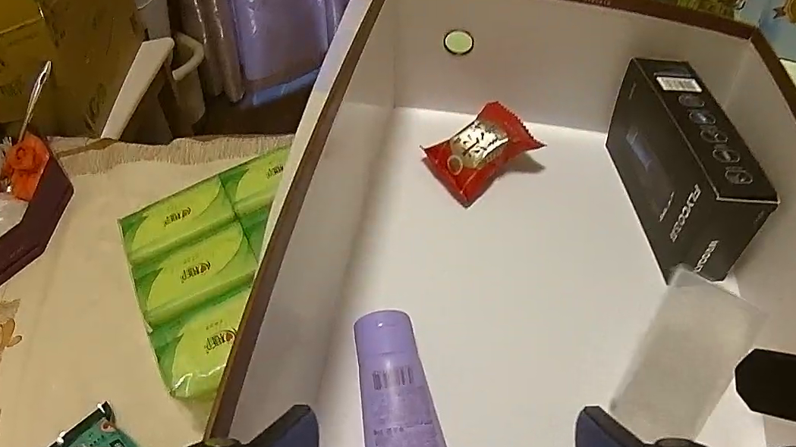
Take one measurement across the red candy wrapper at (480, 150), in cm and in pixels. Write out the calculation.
Real size ≈ 3.9 cm
Endpoints: (462, 128), (500, 175)
Size in the image = √((500 - 462)² + (175 - 128)²) = 60 px
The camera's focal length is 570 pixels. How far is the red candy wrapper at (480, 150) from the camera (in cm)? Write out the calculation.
Depth = focal length × real size / size in the image = 570 × 3.9 / 60 = 37.0 cm
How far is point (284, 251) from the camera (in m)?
0.189
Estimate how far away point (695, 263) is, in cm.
30.9
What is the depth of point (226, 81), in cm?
150.5
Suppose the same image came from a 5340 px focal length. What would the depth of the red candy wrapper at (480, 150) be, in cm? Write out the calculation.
Depth = focal length × real size / size in the image = 5340 × 3.9 / 60 = 347.1 cm
